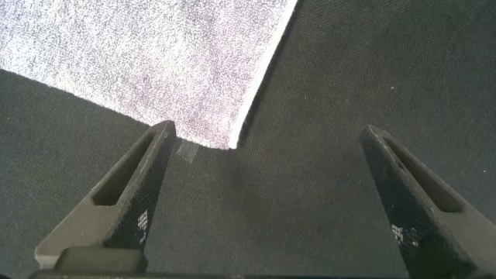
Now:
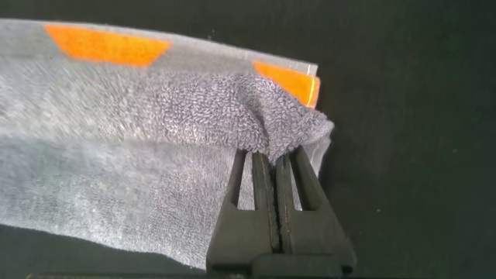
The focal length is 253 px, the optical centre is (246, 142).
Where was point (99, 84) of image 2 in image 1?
out of view
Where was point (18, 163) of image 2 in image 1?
out of view
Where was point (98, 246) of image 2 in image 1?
out of view
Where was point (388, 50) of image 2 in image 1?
out of view
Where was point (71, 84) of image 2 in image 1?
out of view
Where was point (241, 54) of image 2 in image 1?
out of view
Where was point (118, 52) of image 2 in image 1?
out of view
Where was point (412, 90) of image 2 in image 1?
out of view
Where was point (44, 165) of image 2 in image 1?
out of view
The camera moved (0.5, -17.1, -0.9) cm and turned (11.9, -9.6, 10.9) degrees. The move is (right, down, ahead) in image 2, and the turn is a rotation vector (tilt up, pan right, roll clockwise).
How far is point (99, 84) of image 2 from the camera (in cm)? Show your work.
Match in image 1: out of view, so can't triangulate
Depth ≈ 15.7 cm
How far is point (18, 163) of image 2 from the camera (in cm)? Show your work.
Match in image 1: out of view, so can't triangulate
Depth ≈ 17.1 cm
